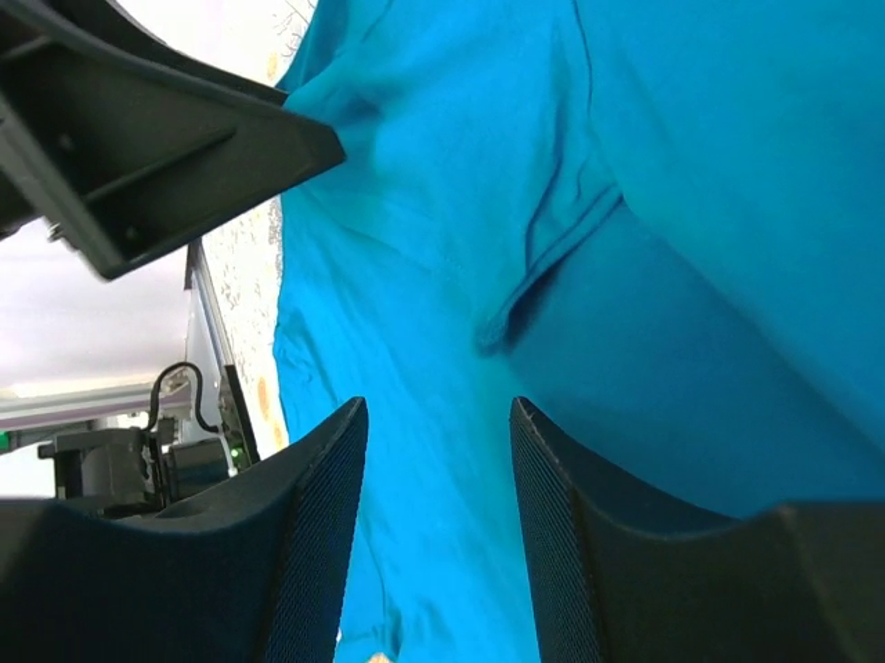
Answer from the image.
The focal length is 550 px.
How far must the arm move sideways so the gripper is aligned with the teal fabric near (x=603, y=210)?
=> right 4.0 cm
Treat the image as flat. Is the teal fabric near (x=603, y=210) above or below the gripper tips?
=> above
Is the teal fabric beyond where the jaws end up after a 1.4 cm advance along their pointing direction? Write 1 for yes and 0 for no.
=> 1
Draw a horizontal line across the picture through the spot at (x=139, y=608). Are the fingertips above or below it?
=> above
